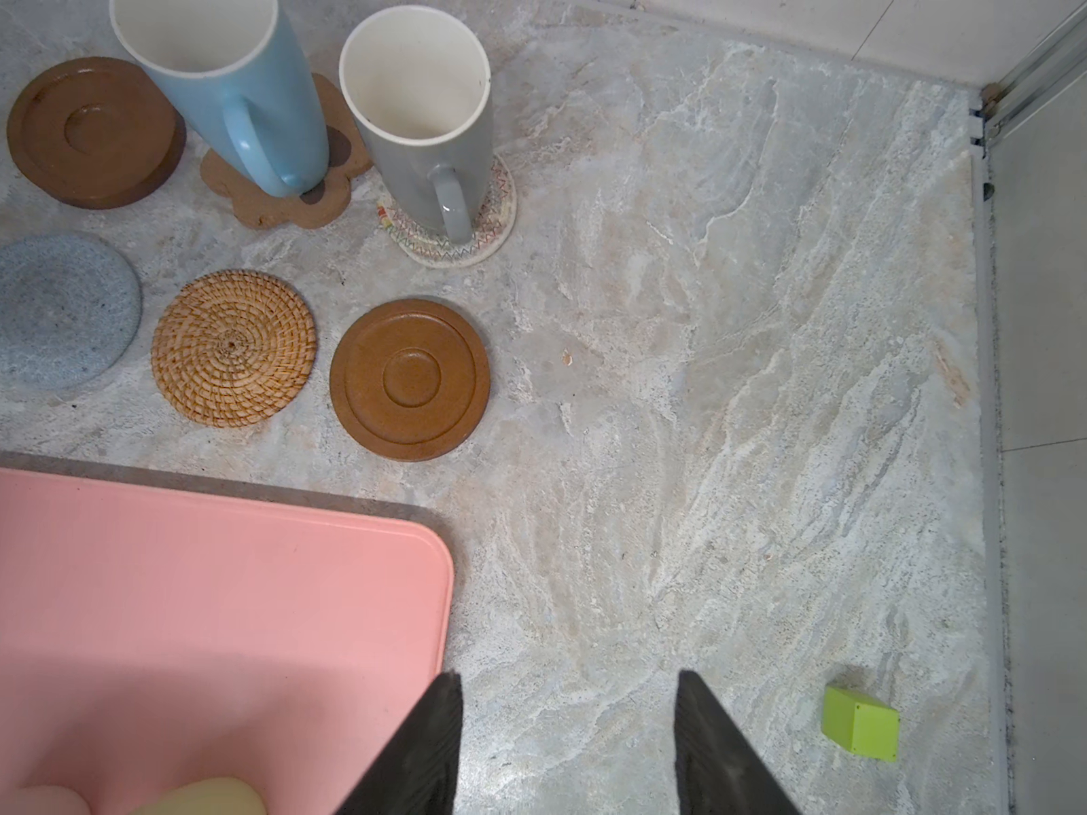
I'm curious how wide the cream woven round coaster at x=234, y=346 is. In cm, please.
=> 10.8
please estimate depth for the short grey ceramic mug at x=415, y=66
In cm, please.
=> 27.2
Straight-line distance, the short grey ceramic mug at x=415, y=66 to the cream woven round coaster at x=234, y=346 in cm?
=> 20.9
